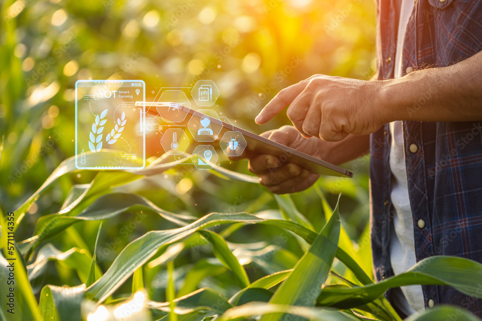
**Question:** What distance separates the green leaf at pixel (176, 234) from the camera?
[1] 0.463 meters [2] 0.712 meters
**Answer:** [1]

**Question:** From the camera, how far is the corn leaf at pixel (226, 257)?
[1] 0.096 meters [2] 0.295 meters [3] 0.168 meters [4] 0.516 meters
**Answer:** [4]

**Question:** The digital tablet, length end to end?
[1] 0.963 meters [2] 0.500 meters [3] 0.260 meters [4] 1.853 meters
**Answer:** [3]

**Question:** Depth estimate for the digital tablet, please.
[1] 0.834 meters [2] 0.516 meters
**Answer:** [2]

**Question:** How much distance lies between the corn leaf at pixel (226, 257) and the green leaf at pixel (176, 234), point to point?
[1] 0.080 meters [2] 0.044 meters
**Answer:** [1]

